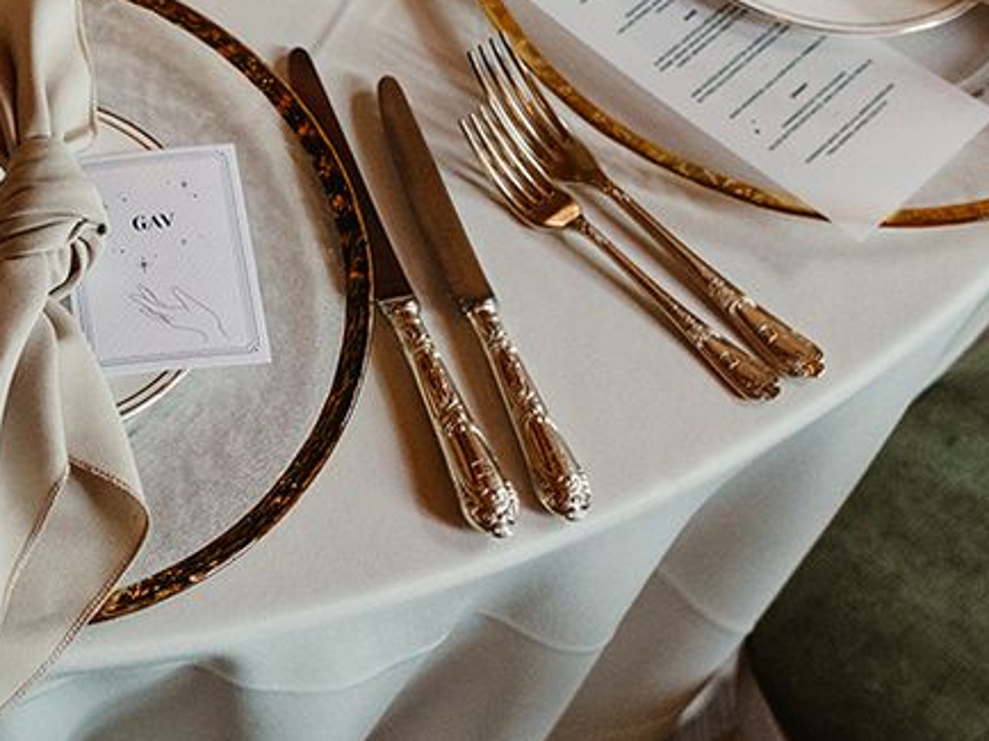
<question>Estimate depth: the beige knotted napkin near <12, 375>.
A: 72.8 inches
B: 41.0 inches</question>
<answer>B</answer>
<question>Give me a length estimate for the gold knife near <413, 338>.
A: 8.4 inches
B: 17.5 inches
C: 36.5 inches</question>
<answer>A</answer>
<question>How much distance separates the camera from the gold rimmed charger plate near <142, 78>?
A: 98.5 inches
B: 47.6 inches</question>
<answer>B</answer>
